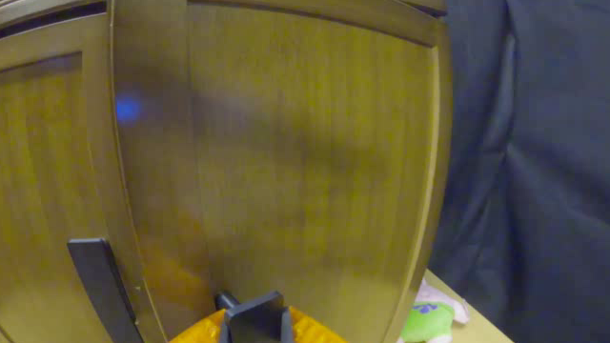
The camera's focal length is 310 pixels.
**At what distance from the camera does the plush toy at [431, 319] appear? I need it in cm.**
~48.0cm

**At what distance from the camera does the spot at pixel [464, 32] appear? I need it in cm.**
~70.7cm

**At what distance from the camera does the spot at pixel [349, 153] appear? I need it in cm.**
~22.7cm

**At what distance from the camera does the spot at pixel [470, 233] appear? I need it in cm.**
~94.4cm

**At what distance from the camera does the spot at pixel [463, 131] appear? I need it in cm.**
~77.6cm

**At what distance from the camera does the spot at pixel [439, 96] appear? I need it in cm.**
~26.6cm

